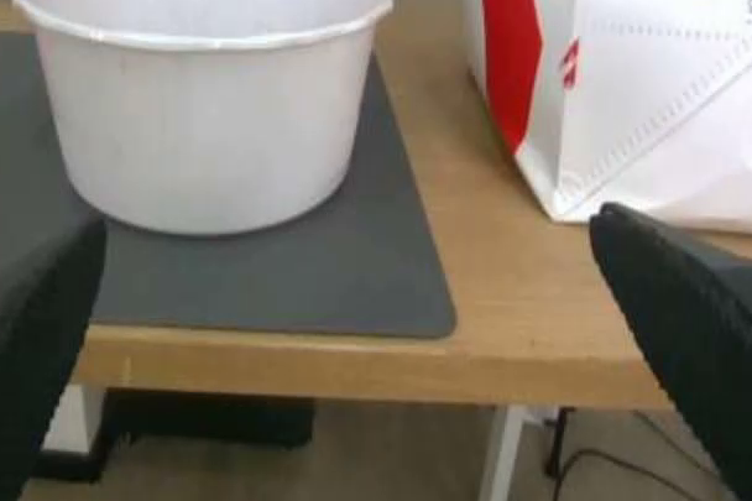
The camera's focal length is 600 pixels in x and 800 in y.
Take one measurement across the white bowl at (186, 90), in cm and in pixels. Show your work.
Actual size ≈ 18.1 cm
Edges: (47, 90), (364, 90)
Size in the image = 364 - 47 = 317 px
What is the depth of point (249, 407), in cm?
137.2
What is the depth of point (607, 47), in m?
0.35
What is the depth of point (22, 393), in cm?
8.7
